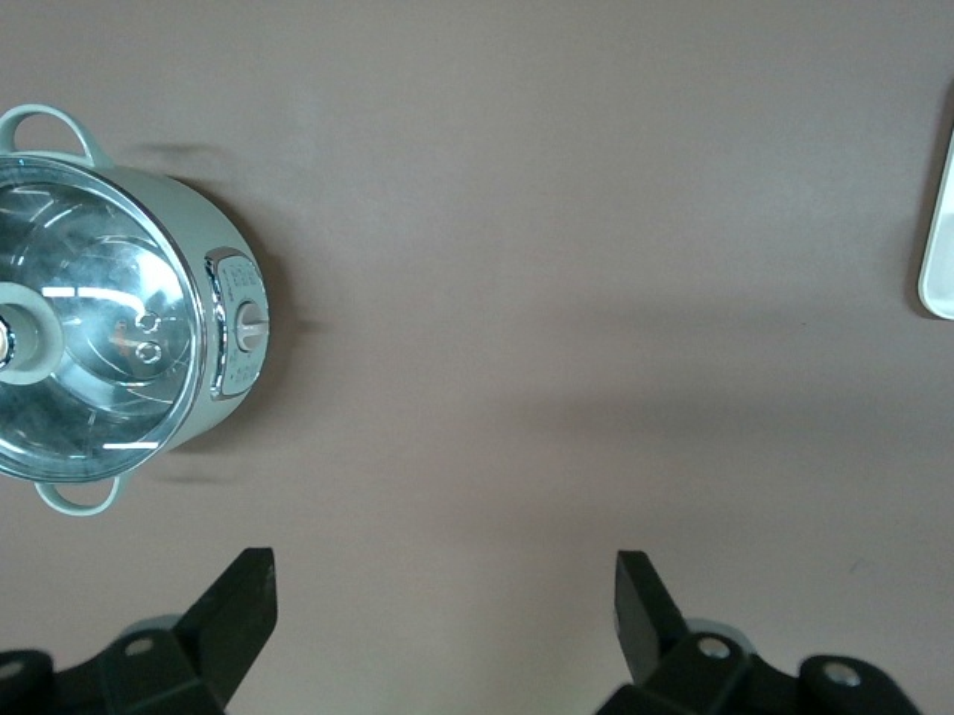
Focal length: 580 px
Q: Distance of the pot at (134, 304) from the lens? Answer in cm. Roughly is fine. Write numbers in words.
A: Forty-eight centimetres
Q: Can you see if the pot at (134, 304) is left of the fingertips? True or false?
A: True
Q: Up or down in my own frame, to aim at the pot at (134, 304)?
A: Up
